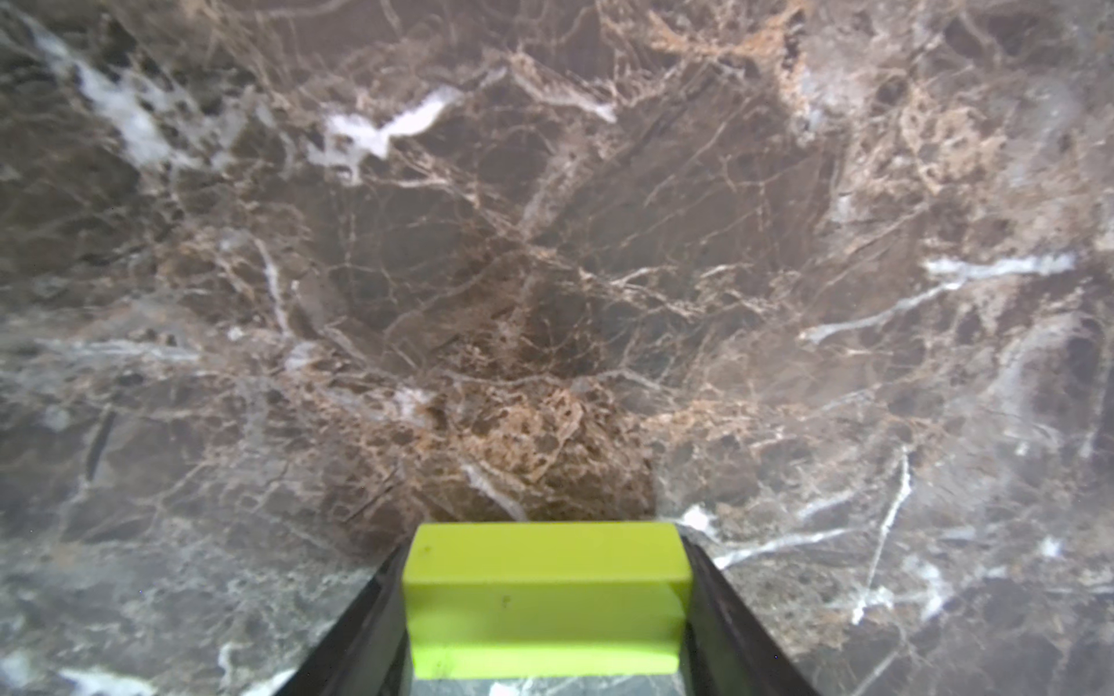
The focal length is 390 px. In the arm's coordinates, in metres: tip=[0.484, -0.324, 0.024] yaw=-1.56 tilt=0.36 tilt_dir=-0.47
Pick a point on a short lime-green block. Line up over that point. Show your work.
Short lime-green block: at (542, 602)
Spot straight below the gripper: (544, 568)
Gap right in the image ≈ -0.003 m
Gap up in the image ≈ 0.003 m
Image right, in the arm's axes = (cos(yaw), sin(yaw)) = (cos(-1.56), sin(-1.56)) = (0.011, -1.000)
Image up, in the arm's axes = (-sin(yaw), cos(yaw)) = (1.000, 0.011)
Move = gap right · image right + gap up · image up = -0.003 · (0.011, -1.000) + 0.003 · (1.000, 0.011) = (0.003, 0.003) m
Target = tip + move = (0.484, -0.324) + (0.003, 0.003) = (0.487, -0.321) m
Distance to move = √(0.003² + 0.003²) = 0.004 m
Lined up already (within 0.02 m)? 0.004 < 0.02, so yes
